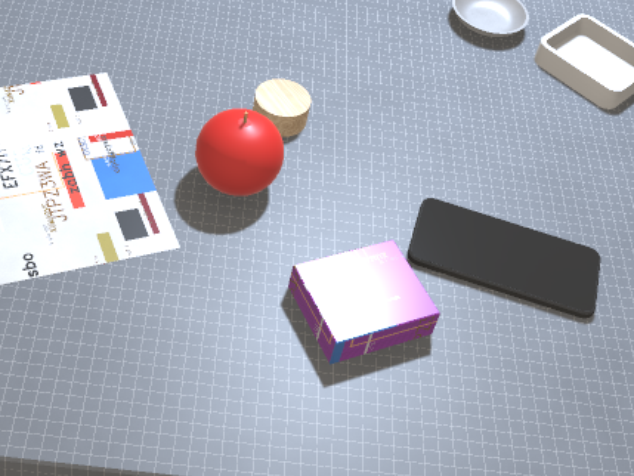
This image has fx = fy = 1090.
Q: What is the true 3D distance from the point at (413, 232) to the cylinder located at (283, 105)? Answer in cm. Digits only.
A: 16.0
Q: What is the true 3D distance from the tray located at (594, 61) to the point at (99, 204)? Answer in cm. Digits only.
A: 52.6
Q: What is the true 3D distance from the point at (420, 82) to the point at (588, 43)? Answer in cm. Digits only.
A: 20.3
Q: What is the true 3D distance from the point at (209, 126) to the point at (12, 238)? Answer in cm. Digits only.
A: 17.3
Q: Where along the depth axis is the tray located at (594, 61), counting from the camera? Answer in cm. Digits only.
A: 108.5
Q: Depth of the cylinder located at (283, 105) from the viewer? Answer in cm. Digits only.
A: 93.2
